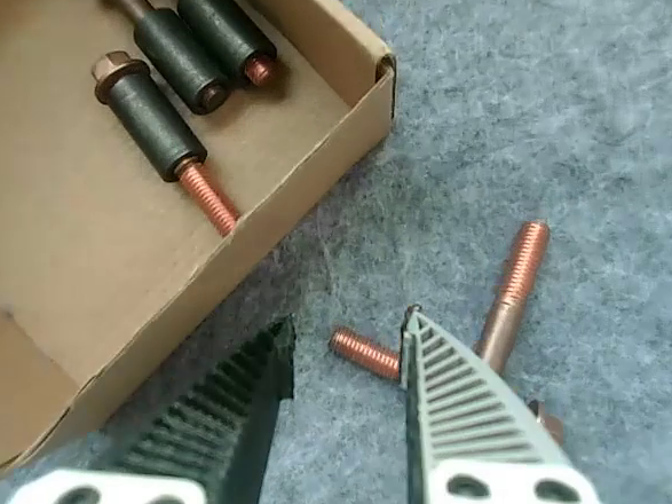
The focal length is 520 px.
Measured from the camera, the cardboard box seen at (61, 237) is 7.4 in away.
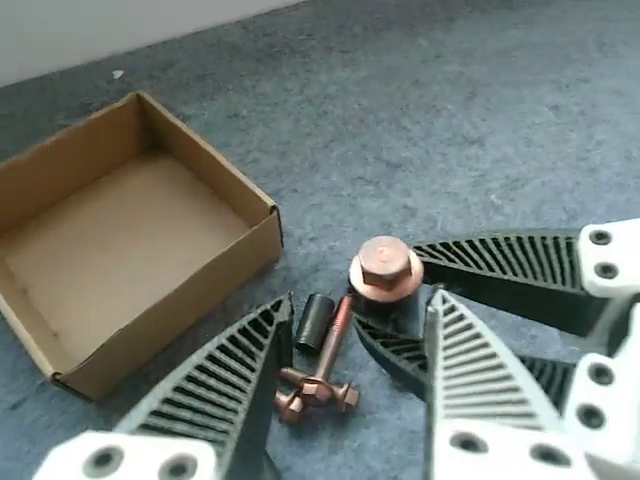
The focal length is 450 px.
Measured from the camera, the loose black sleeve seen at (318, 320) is 10.8 in away.
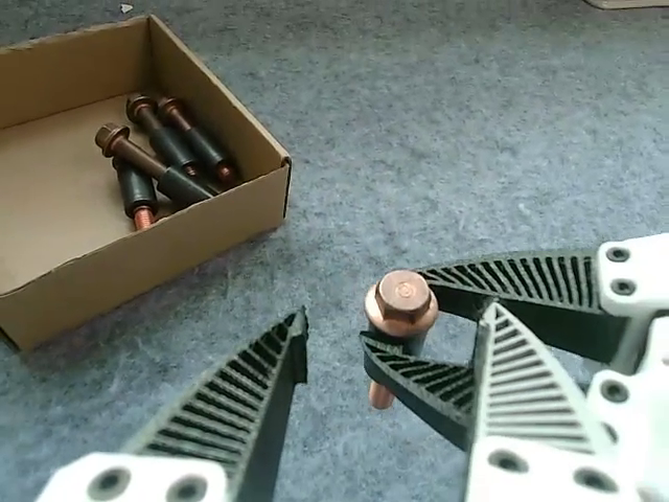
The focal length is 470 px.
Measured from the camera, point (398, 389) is 5.1 in away.
